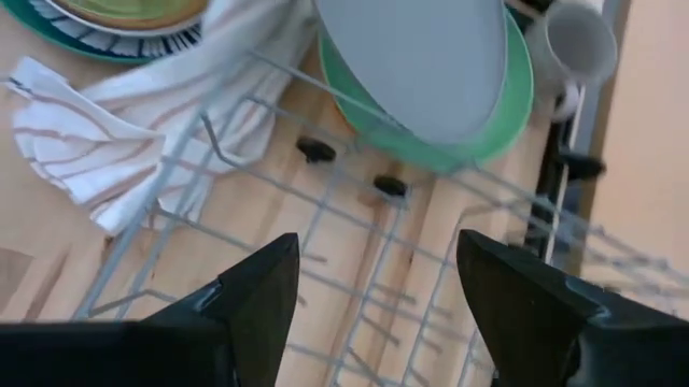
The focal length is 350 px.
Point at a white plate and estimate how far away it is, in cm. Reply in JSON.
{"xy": [422, 48], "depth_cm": 34.9}
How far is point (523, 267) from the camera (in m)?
0.08
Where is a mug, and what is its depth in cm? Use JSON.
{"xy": [571, 37], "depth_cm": 44.4}
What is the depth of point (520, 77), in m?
0.42
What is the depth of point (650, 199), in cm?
52.8
